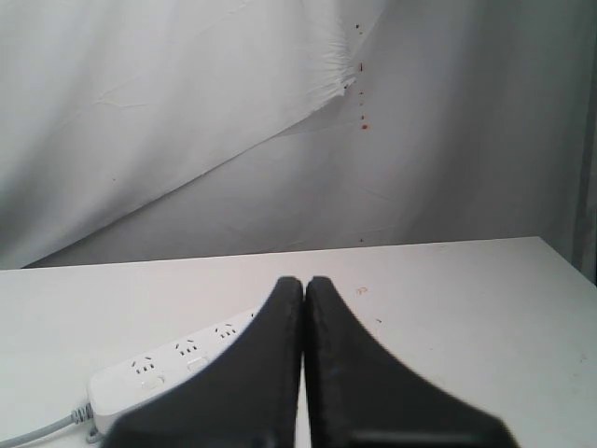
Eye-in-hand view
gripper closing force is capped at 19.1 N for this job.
Input: What distance separates the power strip seen at x=167, y=369 from the camera? Tell me briefly.
Output: Its depth is about 424 millimeters.
Input: How far is pixel x=421, y=158 from where the picture was taken? Tell me briefly.
Output: Looks like 928 millimeters.
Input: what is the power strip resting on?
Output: the white table
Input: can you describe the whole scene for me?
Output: a pale tabletop takes up the lower part of the view, with a white power strip and its grey cord lying on the left side. behind it hangs a light grey-white sheet with a few small red marks. the dark gripper pokes in from the bottom, and the right side of the table is mostly clear.
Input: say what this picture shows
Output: a dark gripper reaches over a white table with a white power strip on it, in front of a pale hanging sheet.
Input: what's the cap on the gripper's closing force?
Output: the closing force is capped at 19.1 N.
